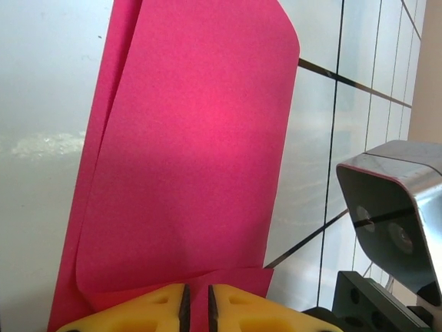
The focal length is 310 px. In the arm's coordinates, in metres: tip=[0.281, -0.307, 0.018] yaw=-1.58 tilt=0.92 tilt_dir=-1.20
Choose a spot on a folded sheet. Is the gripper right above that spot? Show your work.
Folded sheet: at (196, 138)
Where the gripper would land: (176, 287)
Error right in the image ≈ 0.009 m
Error up in the image ≈ 0.048 m
Image right, in the arm's axes = (cos(yaw), sin(yaw)) = (cos(-1.58), sin(-1.58)) = (-0.009, -1.000)
Image up, in the arm's axes = (-sin(yaw), cos(yaw)) = (1.000, -0.009)
Move = error right * image right + error up * image up = 0.009 * (-0.009, -1.000) + 0.048 * (1.000, -0.009) = (0.048, -0.009) m
Goal = tip + move = (0.281, -0.307) + (0.048, -0.009) = (0.329, -0.316) m
Distance to move = sqrt(0.048^2 + (-0.009)^2) = 0.049 m
Lined up (within 0.02 m)? 0.049 >= 0.02, so no
